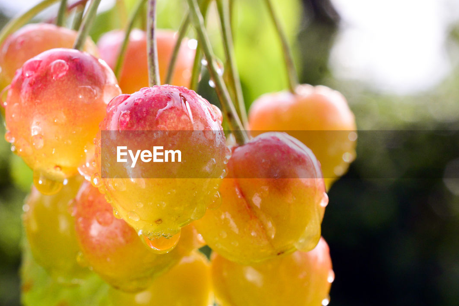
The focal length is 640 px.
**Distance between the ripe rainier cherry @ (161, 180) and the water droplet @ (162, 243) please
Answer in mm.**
~13 mm

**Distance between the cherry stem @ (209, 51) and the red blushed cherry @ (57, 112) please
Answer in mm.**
~30 mm

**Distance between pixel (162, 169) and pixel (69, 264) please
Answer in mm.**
~52 mm

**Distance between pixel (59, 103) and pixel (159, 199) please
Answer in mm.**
~23 mm

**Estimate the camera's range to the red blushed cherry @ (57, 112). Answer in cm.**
It's 10.1 cm away.

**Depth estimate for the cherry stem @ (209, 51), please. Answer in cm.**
Roughly 11.4 cm.

